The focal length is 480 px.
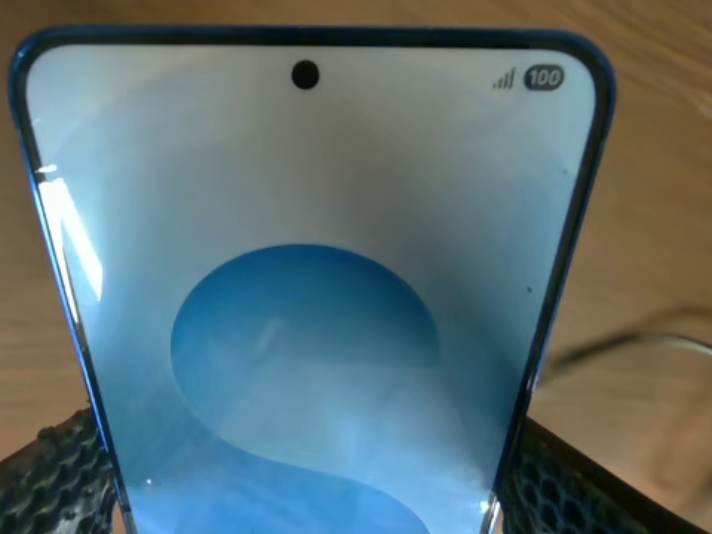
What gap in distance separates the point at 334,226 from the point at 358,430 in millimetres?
38

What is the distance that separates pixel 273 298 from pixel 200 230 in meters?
0.015

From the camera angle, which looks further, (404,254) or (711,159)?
(711,159)

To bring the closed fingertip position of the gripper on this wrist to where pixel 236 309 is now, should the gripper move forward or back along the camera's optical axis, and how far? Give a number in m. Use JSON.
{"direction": "back", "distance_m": 0.022}

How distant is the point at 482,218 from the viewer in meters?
0.067

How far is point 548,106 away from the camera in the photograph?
2.36 inches

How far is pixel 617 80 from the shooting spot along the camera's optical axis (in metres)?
0.185

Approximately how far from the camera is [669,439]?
35.3cm

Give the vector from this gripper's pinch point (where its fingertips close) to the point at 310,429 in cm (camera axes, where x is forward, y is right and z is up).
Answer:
(-1.1, 0.1, 0.6)

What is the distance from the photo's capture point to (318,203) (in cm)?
6.6

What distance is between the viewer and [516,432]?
88mm

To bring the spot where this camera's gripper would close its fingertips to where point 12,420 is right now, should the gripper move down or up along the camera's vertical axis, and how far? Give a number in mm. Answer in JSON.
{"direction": "down", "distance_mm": 25}

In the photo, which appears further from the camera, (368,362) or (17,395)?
(17,395)

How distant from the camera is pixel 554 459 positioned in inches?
3.11

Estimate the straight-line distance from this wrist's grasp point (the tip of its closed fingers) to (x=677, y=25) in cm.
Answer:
19.2

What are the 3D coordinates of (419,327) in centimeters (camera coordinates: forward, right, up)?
(7.6, 1.0, -0.9)

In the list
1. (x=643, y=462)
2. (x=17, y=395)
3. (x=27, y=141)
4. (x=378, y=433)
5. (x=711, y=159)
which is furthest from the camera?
(x=643, y=462)

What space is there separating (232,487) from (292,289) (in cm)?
4.3

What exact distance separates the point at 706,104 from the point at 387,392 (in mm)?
203

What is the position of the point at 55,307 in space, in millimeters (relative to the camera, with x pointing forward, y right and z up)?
(156, -102, -14)

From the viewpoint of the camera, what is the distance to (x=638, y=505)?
0.213 ft

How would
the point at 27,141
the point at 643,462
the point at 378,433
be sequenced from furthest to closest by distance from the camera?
1. the point at 643,462
2. the point at 378,433
3. the point at 27,141

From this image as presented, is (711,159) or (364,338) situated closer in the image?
(364,338)

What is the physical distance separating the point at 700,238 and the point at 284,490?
0.810 ft

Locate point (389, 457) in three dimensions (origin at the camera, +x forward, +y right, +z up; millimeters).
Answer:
(87, 6, -34)

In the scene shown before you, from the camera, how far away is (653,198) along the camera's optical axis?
22.3cm

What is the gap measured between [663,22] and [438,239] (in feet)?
0.552
